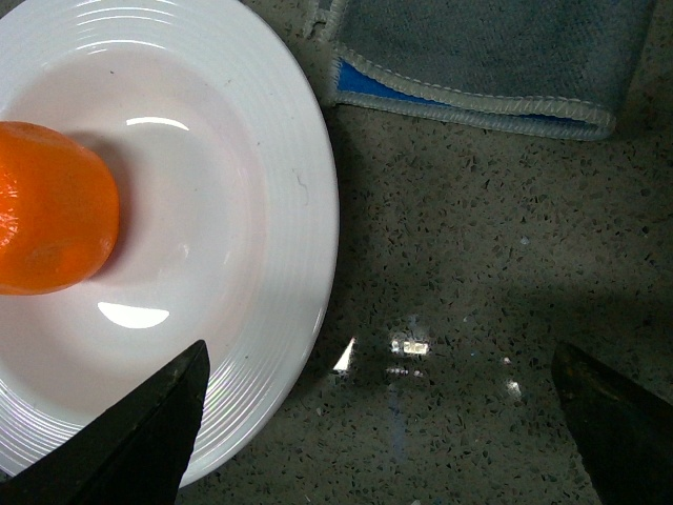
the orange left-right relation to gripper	left
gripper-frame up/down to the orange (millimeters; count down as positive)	-5
